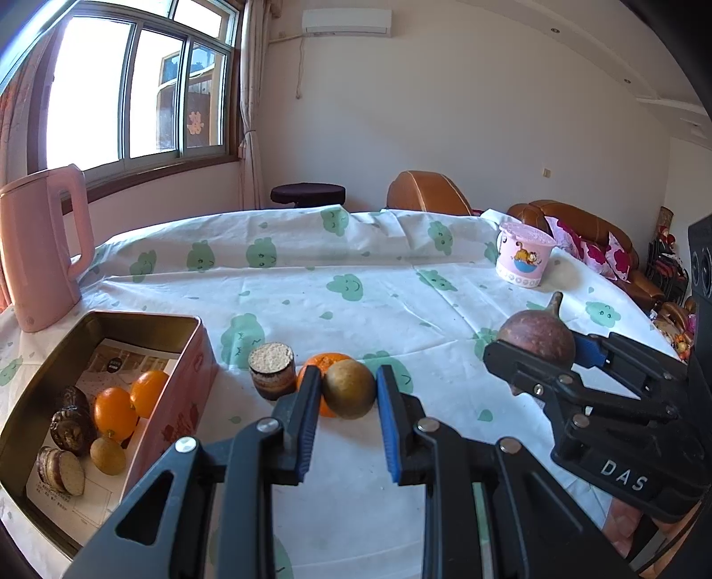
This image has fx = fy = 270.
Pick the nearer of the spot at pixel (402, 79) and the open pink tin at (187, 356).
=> The open pink tin at (187, 356)
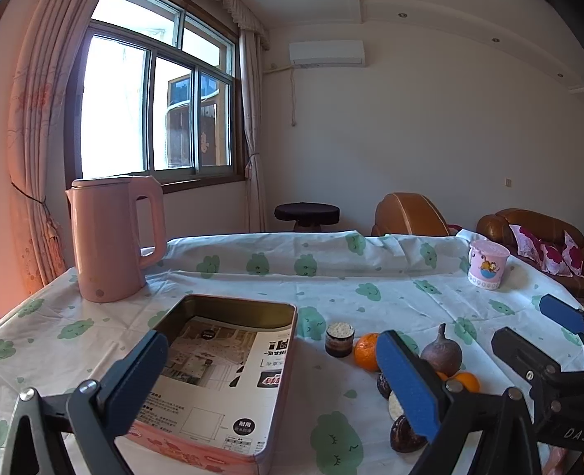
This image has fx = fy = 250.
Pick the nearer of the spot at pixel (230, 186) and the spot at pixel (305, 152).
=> The spot at pixel (230, 186)
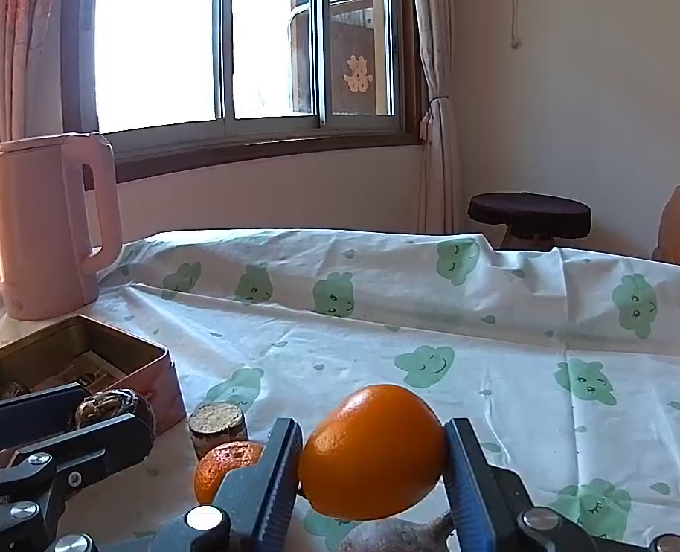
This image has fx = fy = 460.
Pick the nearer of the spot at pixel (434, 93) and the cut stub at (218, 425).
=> The cut stub at (218, 425)
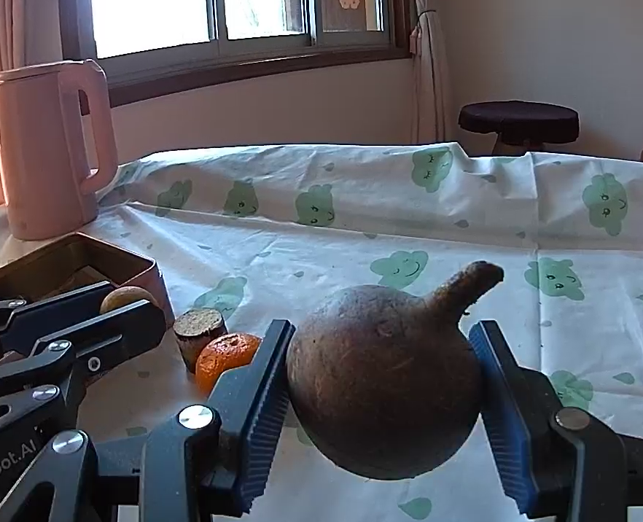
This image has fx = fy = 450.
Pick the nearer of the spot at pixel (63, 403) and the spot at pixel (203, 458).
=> The spot at pixel (203, 458)
